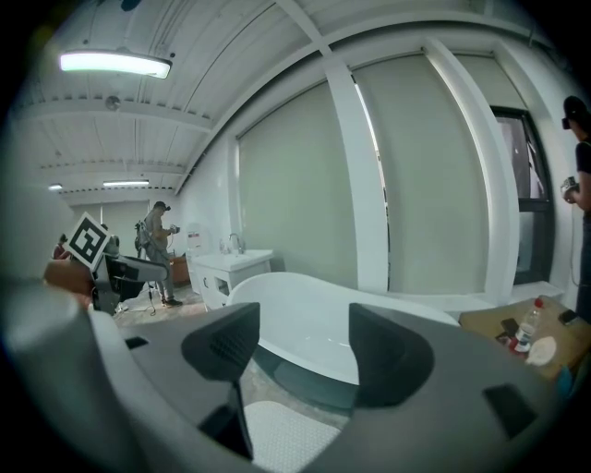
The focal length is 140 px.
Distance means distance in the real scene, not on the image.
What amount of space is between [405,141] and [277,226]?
1422 millimetres

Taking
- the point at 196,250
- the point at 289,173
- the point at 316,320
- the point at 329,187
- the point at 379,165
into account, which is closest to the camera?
the point at 379,165

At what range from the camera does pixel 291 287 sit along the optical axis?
1.108 m

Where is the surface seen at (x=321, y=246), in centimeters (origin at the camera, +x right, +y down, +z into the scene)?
(20.2, 10.2, 125.1)

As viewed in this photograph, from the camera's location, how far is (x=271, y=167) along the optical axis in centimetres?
152.0

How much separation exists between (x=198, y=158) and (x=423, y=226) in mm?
3817

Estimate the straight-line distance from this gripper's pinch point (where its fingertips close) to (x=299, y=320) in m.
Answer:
1.086

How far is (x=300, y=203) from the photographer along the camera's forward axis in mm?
1337

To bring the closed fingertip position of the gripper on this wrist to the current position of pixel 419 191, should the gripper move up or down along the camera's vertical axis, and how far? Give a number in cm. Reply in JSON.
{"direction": "up", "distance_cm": 36.0}

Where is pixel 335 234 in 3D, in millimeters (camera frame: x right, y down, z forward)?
(307, -7, 1164)

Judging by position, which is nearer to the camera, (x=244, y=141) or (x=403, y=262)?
(x=403, y=262)

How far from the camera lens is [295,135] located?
1293 mm

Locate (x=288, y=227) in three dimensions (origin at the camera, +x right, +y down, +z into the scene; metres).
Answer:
(-0.115, -0.076, 1.445)

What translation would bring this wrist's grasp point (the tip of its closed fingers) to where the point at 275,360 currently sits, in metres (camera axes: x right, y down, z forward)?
(-0.089, 0.450, 0.335)

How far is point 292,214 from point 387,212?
868 mm

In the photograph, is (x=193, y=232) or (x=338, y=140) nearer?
(x=338, y=140)

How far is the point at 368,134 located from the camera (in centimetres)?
80.4

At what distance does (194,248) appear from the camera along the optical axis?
2241 millimetres

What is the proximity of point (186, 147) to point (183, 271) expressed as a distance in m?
2.787

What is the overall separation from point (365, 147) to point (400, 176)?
13.15 inches

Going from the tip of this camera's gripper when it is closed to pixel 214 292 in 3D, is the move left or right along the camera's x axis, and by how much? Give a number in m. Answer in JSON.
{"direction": "left", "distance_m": 0.880}

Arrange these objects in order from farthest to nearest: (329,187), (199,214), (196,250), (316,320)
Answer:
(199,214), (196,250), (329,187), (316,320)

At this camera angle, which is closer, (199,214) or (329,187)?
(329,187)

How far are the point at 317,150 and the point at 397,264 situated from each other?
1.196 metres

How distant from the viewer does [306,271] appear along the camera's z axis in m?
1.368

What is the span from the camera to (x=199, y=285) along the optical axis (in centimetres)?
152.7

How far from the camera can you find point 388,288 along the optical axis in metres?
0.897
